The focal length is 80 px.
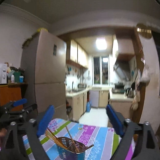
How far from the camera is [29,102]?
0.803m

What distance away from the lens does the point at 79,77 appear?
3395 millimetres

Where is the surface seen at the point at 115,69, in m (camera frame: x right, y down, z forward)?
(1.445, -0.441, 2.875)

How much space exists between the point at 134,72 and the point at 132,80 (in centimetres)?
22.7

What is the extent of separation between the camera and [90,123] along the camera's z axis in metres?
1.762

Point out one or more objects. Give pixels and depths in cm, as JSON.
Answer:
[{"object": "striped floral tablecloth", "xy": [92, 134], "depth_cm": 47.3}]

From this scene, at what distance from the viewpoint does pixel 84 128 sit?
1.852 ft

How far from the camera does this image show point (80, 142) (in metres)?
0.257

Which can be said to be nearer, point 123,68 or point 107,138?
point 107,138

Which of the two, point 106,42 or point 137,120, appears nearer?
point 137,120

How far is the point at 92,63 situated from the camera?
11.105ft

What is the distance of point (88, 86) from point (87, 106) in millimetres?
1075

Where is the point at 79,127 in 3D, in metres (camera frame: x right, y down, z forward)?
(-0.001, 0.422, 0.583)

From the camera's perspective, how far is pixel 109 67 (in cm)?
312.8

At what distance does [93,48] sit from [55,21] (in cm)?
180.2

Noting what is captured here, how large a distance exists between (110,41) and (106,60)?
51.40 inches

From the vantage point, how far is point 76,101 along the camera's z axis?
1791 mm

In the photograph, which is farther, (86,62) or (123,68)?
(86,62)
